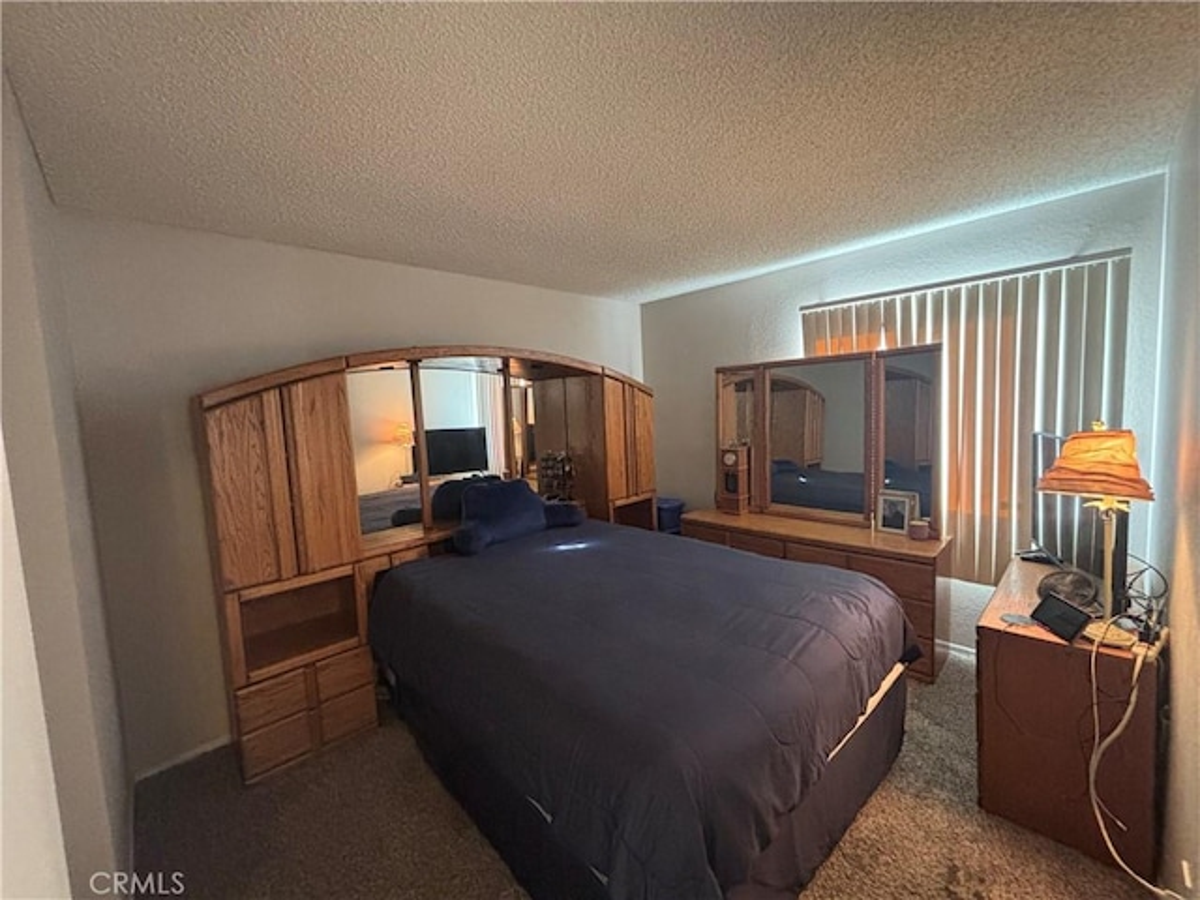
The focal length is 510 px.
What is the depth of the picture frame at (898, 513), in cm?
303.5
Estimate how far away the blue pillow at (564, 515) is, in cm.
330.9
